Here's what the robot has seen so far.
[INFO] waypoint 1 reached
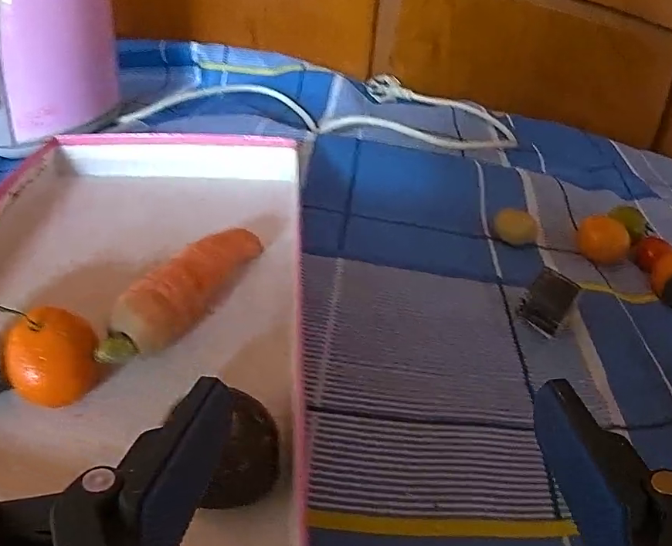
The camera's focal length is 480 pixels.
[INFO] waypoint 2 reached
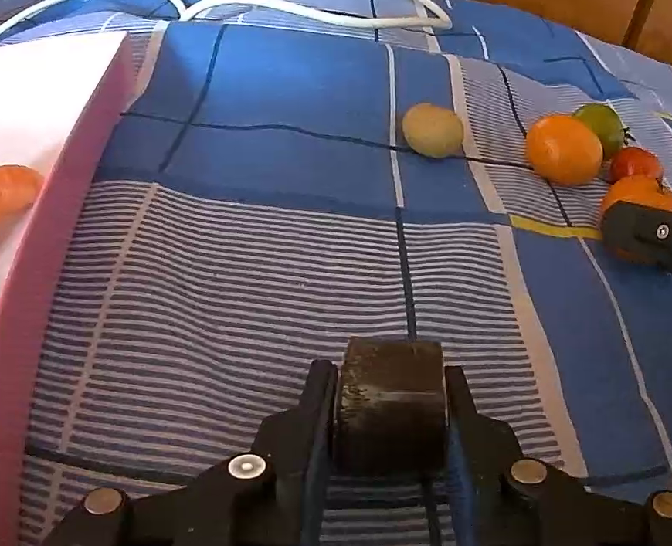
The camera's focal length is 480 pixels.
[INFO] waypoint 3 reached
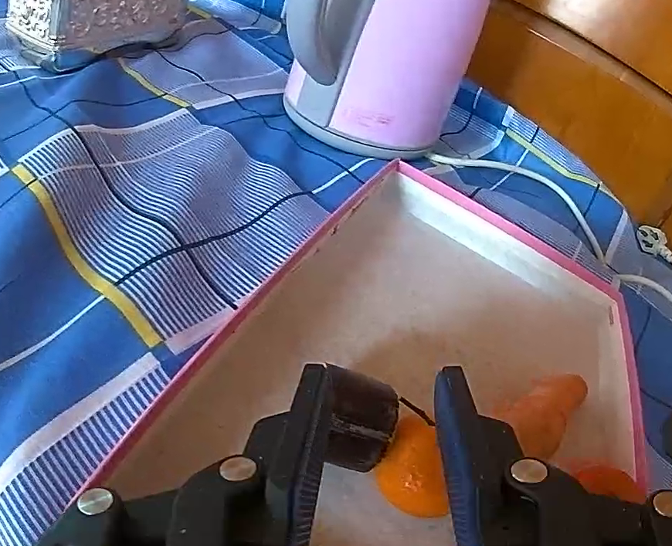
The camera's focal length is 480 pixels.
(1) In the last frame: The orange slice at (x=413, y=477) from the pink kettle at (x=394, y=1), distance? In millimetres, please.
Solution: about 294 mm
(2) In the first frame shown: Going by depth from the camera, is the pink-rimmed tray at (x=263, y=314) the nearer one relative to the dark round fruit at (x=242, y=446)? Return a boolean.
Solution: false
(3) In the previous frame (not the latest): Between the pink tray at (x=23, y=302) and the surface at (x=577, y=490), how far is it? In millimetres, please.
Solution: about 128 mm
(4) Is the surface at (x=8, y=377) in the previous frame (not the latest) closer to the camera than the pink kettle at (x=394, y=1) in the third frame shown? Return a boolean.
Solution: true
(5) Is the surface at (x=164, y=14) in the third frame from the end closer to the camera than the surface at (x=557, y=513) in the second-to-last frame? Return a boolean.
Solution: false
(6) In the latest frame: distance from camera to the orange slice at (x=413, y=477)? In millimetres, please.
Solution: about 145 mm
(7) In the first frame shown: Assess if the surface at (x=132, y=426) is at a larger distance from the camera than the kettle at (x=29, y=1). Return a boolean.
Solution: false
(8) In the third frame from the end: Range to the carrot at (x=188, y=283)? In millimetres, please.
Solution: about 195 mm
